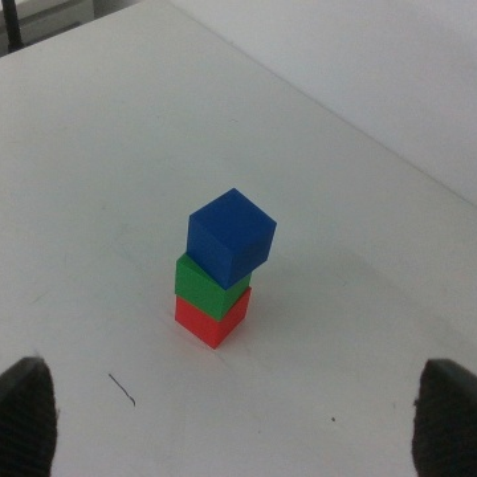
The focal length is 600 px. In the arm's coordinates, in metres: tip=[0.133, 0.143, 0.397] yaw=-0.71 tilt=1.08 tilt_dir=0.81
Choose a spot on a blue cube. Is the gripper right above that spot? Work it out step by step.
Blue cube: pixel (231, 232)
Going straight down, the gripper lands: below the image
Error right in the image ≈ 0.032 m
Error up in the image ≈ 0.253 m
Image right, in the arm's axes = (cos(yaw), sin(yaw)) = (cos(-0.71), sin(-0.71)) = (0.758, -0.652)
Image up, in the arm's axes = (-sin(yaw), cos(yaw)) = (0.652, 0.758)
Move = error right × image right + error up × image up = 0.032 × (0.758, -0.652) + 0.253 × (0.652, 0.758) = (0.189, 0.171) m
Target = tip + move = (0.133, 0.143) + (0.189, 0.171) = (0.322, 0.314) m
Length of the move = √(0.189² + 0.171²) = 0.255 m
Lined up (within 0.02 m)? 0.255 ≥ 0.02, so no
